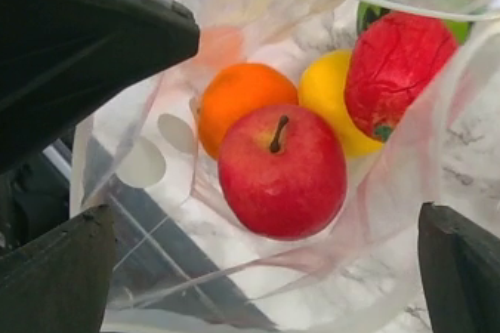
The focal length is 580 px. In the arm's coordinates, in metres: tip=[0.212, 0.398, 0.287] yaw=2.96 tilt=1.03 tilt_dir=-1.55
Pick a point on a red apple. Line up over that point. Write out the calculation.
Red apple: pixel (281, 163)
Going straight down, the gripper lands at: (411, 216)
Offset right in the image ≈ -0.051 m
Offset up in the image ≈ 0.029 m
Image right, in the arm's axes = (cos(yaw), sin(yaw)) = (cos(2.96), sin(2.96)) = (-0.984, 0.181)
Image up, in the arm's axes = (-sin(yaw), cos(yaw)) = (-0.181, -0.984)
Move = offset right · image right + offset up · image up = -0.051 · (-0.984, 0.181) + 0.029 · (-0.181, -0.984) = (0.045, -0.038) m
Target = tip + move = (0.212, 0.398) + (0.045, -0.038) = (0.257, 0.360) m
Distance to move = √(0.045² + (-0.038)²) = 0.059 m
Already lined up (within 0.02 m)? 0.059 ≥ 0.02, so no
